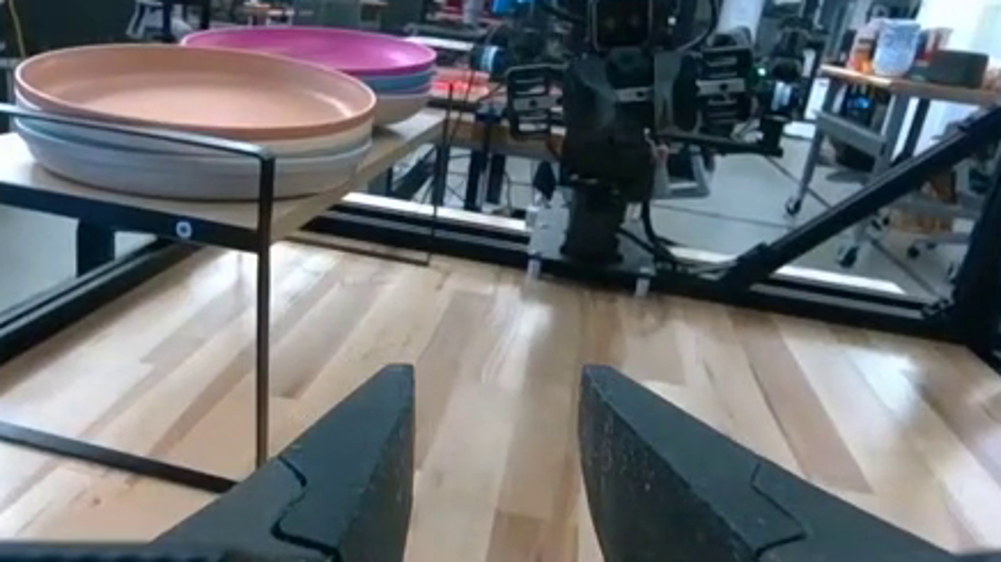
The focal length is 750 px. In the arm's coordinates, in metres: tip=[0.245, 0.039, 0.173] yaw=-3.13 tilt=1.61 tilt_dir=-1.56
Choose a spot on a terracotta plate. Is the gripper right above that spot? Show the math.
Terracotta plate: at (242, 95)
Spot straight below the gripper: below the image
Gap right in the image ~ -0.133 m
Gap up in the image ~ 0.367 m
Image right, in the arm's axes = (cos(yaw), sin(yaw)) = (cos(-3.13), sin(-3.13)) = (-1.000, -0.012)
Image up, in the arm's axes = (-sin(yaw), cos(yaw)) = (0.012, -1.000)
Move = gap right * image right + gap up * image up = -0.133 * (-1.000, -0.012) + 0.367 * (0.012, -1.000) = (0.137, -0.365) m
Goal = tip + move = (0.245, 0.039) + (0.137, -0.365) = (0.382, -0.326) m
Length of the move = sqrt(0.137**2 + (-0.365)**2) = 0.390 m
Lined up (within 0.02 m)? 0.390 >= 0.02, so no
